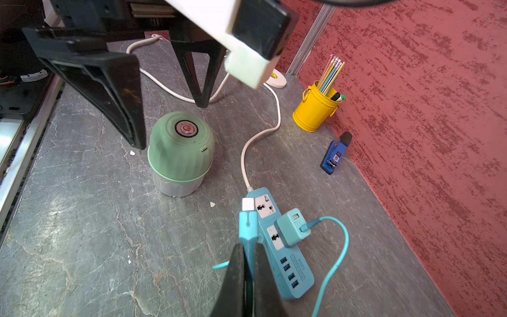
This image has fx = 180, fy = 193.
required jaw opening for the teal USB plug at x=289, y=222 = 46 millimeters
